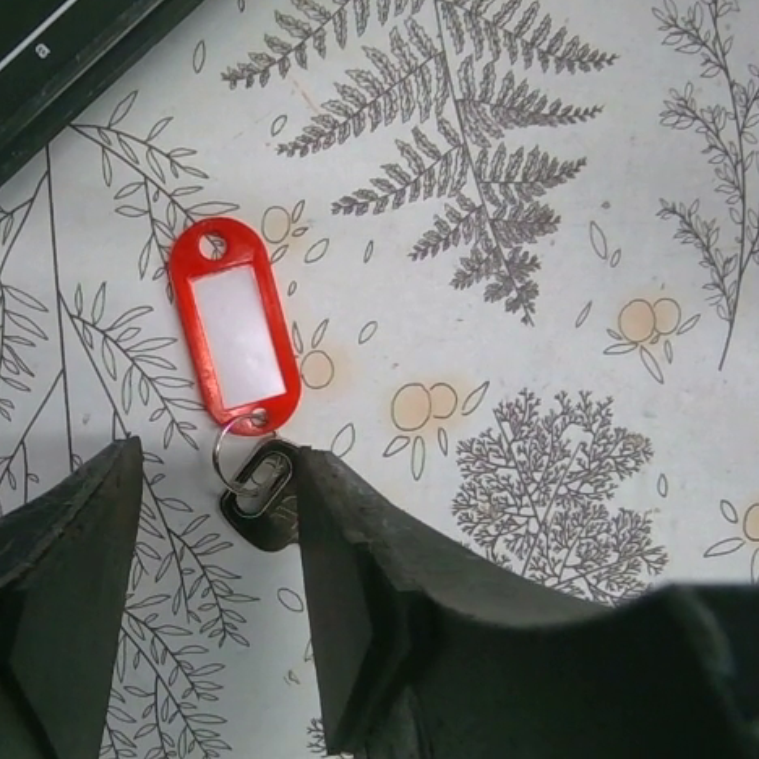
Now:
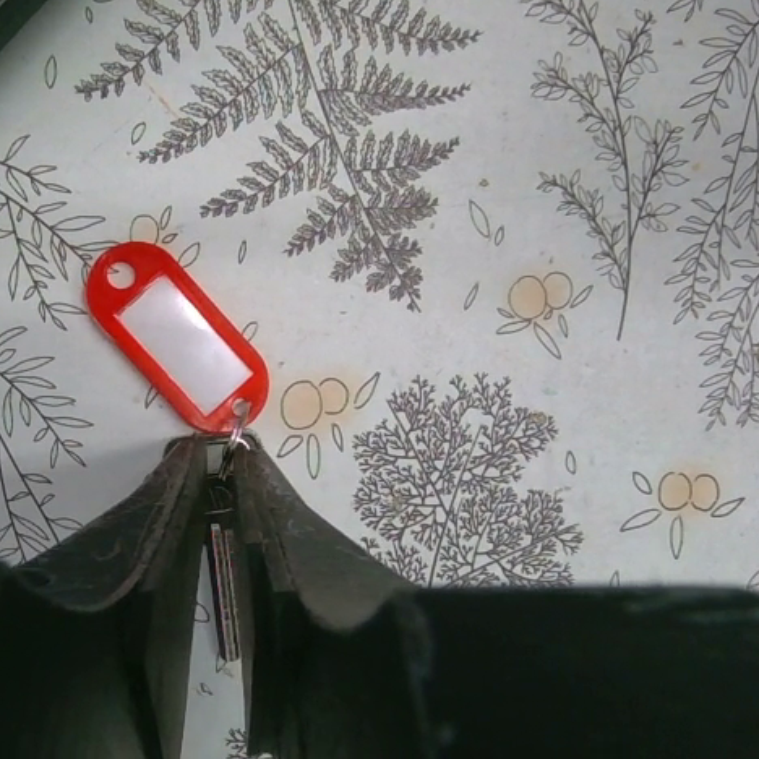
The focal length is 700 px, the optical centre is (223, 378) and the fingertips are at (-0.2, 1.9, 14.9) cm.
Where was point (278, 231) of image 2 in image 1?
[404, 234]
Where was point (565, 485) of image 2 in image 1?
[655, 507]
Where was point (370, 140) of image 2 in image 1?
[501, 152]
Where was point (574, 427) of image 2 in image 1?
[669, 451]
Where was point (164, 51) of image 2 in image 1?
[311, 46]
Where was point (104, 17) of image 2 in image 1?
[256, 7]
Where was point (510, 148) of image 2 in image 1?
[634, 172]
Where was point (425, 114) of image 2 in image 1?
[556, 132]
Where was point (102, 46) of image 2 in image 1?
[252, 36]
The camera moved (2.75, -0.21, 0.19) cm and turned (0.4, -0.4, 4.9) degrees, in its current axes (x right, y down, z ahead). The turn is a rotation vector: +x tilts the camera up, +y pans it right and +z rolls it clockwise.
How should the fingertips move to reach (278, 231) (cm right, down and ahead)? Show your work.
In image 1: (404, 234)
Lens distortion: small
Without the rotation = (404, 234) rotated by (-0.4, 0.4, -4.9) degrees = (396, 224)
Parallax in x = 396 − 278 = 118 px
Pixels from centre = 396 − 223 = 173 px
Depth = (focal length × move right − pixels from centre × move ahead) / parallax = (700 × 2.75 − 173 × 0.19) / 118 = (1925 − 32.87) / 118 = 1892.13 / 118 = 16.0 cm
Right of the camera = (x − centre x) × depth / focal length = (278 − 223) × 16.0 / 700 = 1.3 cm
Down from the camera = (y − centre y) × depth / focal length = (231 − 378) × 16.0 / 700 = -3.4 cm
Offset = (right, down, depth) − fingertips = (1.3, -3.4, 16.0) − (-0.2, 1.9, 14.9) = (1.5, -5.3, 1.1) cm
Between the fingers? no
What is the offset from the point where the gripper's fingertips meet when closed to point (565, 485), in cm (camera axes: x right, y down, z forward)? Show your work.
In image 1: (655, 507)
Lens distortion: small
Without the rotation = (655, 507) rotated by (-0.4, 0.4, -4.9) degrees = (672, 475)
Parallax in x = 672 − 565 = 107 px
Pixels from centre = 672 − 223 = 449 px
Depth = (focal length × move right − pixels from centre × move ahead) / parallax = (700 × 2.75 − 449 × 0.19) / 107 = (1925 − 85.31) / 107 = 1839.69 / 107 = 17.2 cm
Right of the camera = (x − centre x) × depth / focal length = (565 − 223) × 17.2 / 700 = 8.4 cm
Down from the camera = (y − centre y) × depth / focal length = (485 − 378) × 17.2 / 700 = 2.6 cm
Offset = (right, down, depth) − fingertips = (8.4, 2.6, 17.2) − (-0.2, 1.9, 14.9) = (8.6, 0.7, 2.3) cm
Between the fingers? no
